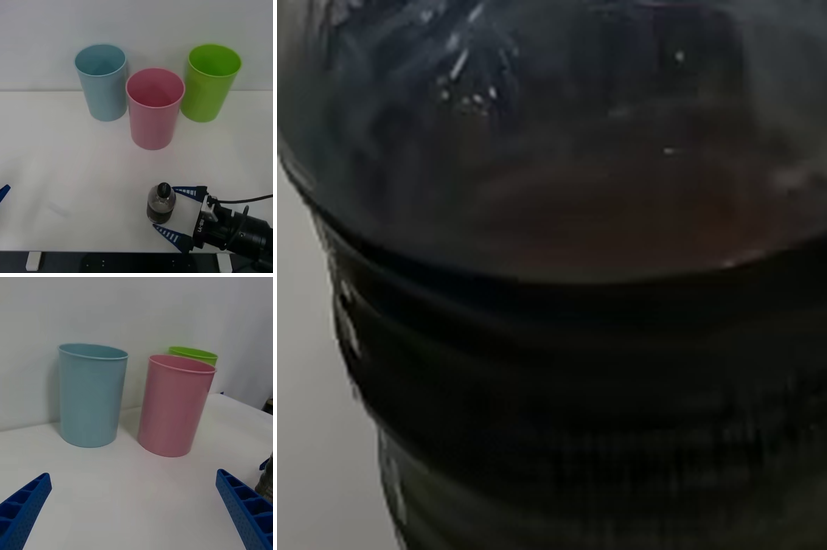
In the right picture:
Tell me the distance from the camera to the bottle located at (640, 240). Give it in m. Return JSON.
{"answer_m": 0.080}
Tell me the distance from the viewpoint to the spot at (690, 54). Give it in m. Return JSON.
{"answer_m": 0.077}
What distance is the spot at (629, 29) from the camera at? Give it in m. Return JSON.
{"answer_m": 0.077}
